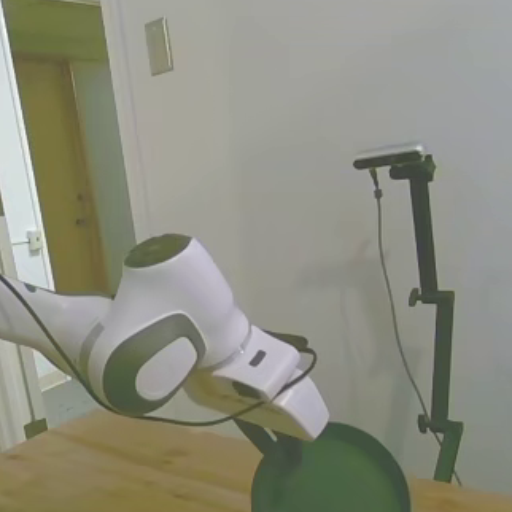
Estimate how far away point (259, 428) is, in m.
0.79
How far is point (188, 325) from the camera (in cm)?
59.1
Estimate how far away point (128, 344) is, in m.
0.57
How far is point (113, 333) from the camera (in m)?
0.58
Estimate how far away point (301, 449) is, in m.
0.76
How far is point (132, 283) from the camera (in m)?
0.59
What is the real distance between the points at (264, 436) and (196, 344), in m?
0.25
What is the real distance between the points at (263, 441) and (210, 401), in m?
0.09
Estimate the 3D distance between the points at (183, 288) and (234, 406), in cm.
19.8
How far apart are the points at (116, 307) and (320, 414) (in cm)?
24.5
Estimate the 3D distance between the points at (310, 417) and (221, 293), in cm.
16.3
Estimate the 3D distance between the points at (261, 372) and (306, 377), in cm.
5.1
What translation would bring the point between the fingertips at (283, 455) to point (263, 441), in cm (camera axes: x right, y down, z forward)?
-2.6, -1.8, 0.3
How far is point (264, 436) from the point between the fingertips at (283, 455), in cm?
3.4
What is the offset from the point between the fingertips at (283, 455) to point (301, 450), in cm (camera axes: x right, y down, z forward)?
1.6, -1.2, -3.4
